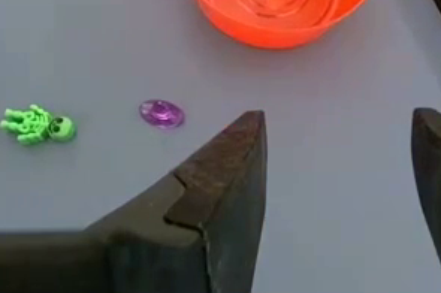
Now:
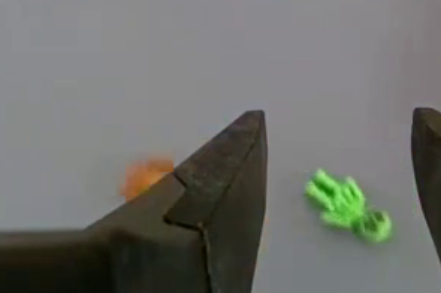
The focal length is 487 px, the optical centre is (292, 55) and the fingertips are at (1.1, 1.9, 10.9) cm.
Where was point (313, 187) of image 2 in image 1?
[5, 122]
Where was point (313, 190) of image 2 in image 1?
[5, 124]
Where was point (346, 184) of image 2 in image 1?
[30, 110]
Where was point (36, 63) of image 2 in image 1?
out of view
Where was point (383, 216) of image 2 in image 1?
[62, 118]
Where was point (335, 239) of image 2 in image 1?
[35, 150]
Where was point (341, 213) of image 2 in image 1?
[32, 130]
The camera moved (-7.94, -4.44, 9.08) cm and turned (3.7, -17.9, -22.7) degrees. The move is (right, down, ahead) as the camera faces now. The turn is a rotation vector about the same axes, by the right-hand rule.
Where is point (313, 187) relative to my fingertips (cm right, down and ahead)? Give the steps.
Match in image 1: (5, 122)
Lens distortion: small
With the camera's turn undone = (5, 122) rotated by (-3.7, 17.9, 22.7) degrees = (170, 68)
Shift in x = 170 − 313 = -143 px
Pixels from centre = 170 − 292 = -122 px
Depth = (focal length × move right − pixels from centre × move ahead) / shift = (487 × (-7.94) − (-122) × 9.08) / (-143) = (-3866.78 − (-1107.76)) / (-143) = -2759.02 / (-143) = 19.3 cm
Right of the camera = (x − centre x) × depth / focal length = (313 − 292) × 19.3 / 487 = 0.8 cm
Down from the camera = (y − centre y) × depth / focal length = (187 − 55) × 19.3 / 487 = 5.2 cm
Offset = (right, down, depth) − fingertips = (0.8, 5.2, 19.3) − (1.1, 1.9, 10.9) = (-0.3, 3.3, 8.4) cm
Between the fingers? no
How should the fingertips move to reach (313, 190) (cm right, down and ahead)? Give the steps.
Match in image 1: (5, 124)
Lens distortion: small
With the camera's turn undone = (5, 124) rotated by (-3.7, 17.9, 22.7) degrees = (170, 70)
Shift in x = 170 − 313 = -143 px
Pixels from centre = 170 − 292 = -122 px
Depth = (focal length × move right − pixels from centre × move ahead) / shift = (487 × (-7.94) − (-122) × 9.08) / (-143) = (-3866.78 − (-1107.76)) / (-143) = -2759.02 / (-143) = 19.3 cm
Right of the camera = (x − centre x) × depth / focal length = (313 − 292) × 19.3 / 487 = 0.8 cm
Down from the camera = (y − centre y) × depth / focal length = (190 − 55) × 19.3 / 487 = 5.4 cm
Offset = (right, down, depth) − fingertips = (0.8, 5.4, 19.3) − (1.1, 1.9, 10.9) = (-0.3, 3.5, 8.4) cm
Between the fingers? no
